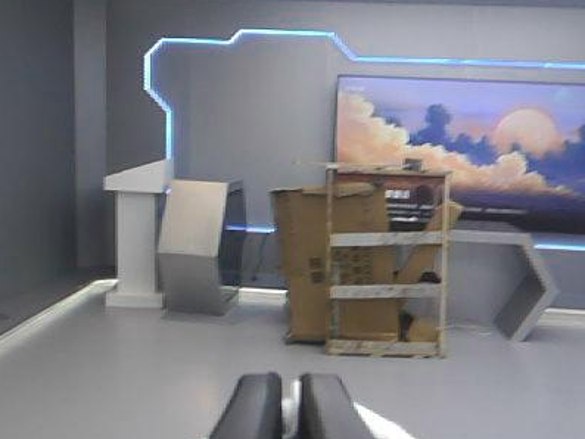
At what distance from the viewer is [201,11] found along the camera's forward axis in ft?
19.515

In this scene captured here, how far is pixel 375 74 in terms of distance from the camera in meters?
5.801

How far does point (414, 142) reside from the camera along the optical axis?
19.152ft

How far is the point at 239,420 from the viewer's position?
0.099m

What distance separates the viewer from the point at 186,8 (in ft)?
19.590

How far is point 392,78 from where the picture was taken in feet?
19.023

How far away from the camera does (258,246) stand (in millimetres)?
5993
